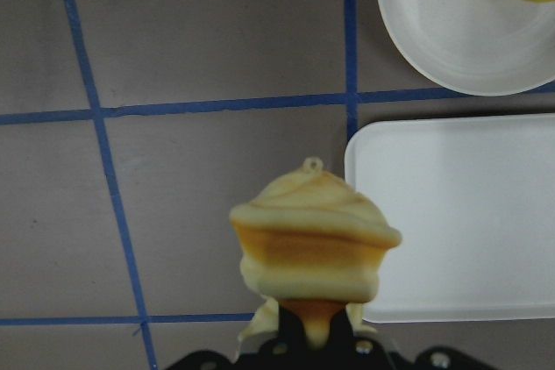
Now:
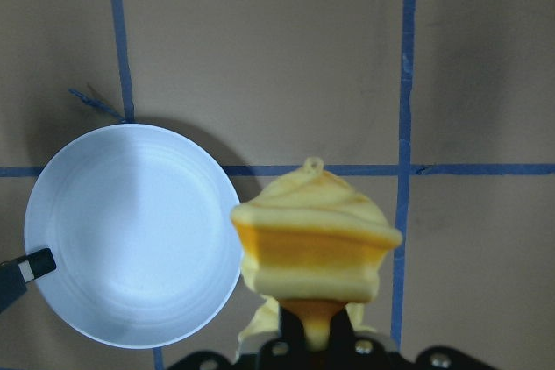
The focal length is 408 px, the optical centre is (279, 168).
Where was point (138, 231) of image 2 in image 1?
out of view
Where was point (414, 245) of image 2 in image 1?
[125, 183]
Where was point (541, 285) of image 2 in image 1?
hidden
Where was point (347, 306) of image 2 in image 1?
on the gripper
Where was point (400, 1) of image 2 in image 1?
out of view
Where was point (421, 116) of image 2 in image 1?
[97, 61]
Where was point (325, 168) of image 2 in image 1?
[27, 116]
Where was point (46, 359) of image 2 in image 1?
out of view
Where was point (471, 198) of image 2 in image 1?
[162, 136]
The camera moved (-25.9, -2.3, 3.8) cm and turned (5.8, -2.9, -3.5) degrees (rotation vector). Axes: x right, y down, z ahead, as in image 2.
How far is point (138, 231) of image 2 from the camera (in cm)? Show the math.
Same point in image 1: out of view, so can't triangulate
Depth by eye ≈ 40.1 cm
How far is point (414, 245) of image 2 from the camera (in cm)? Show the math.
Same point in image 1: (125, 183)
Lens distortion: small
Without the rotation = (125, 183) rotated by (-5.8, 2.9, 3.5) degrees = (145, 215)
Disparity in x = 145 - 414 = -269 px
Pixels from centre = 145 - 279 = -134 px
Depth = (focal length · move right - pixels from centre · move ahead) / disparity = (408 · (-25.9) - (-134) · 3.8) / (-269) = (-10567.2 - (-509.2)) / (-269) = -10058 / (-269) = 37.4 cm
